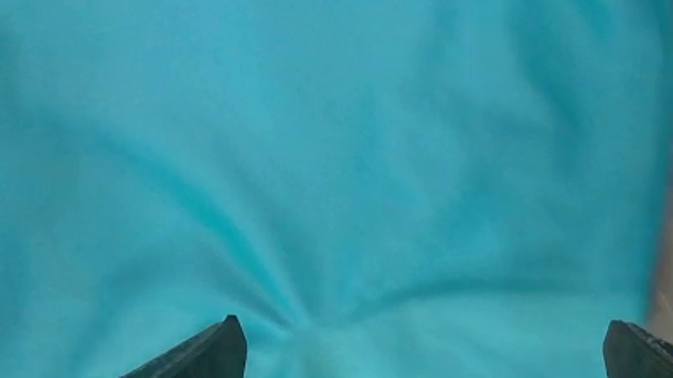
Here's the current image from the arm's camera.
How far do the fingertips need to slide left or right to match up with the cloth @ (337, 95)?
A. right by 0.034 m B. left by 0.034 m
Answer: B. left by 0.034 m
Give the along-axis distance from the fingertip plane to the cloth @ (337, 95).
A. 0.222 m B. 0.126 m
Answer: B. 0.126 m
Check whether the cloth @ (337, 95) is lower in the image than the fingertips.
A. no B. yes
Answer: A. no
